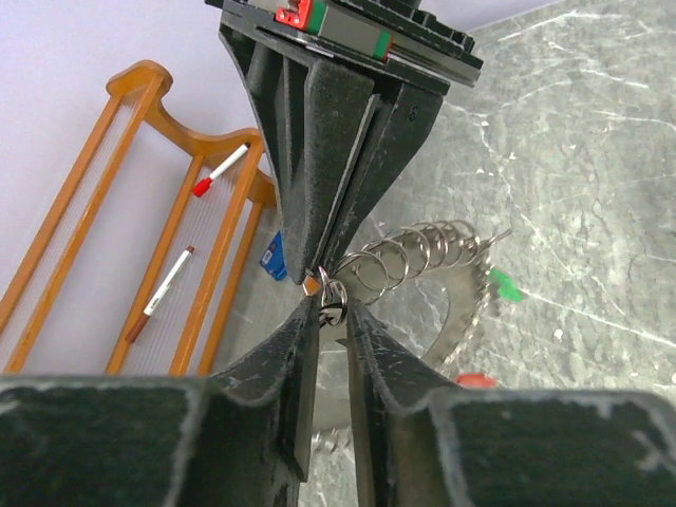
1. quick check: pixel (383, 105) or pixel (32, 447) closer to cam?
pixel (32, 447)
2. What's the range from the camera to pixel (50, 318)?
about 48 centimetres
3. What is the true 3D distance from pixel (50, 318) to pixel (52, 118)?
about 23 centimetres
4. Has pixel (52, 118) got more than 90 centimetres of space between it and the camera?
no
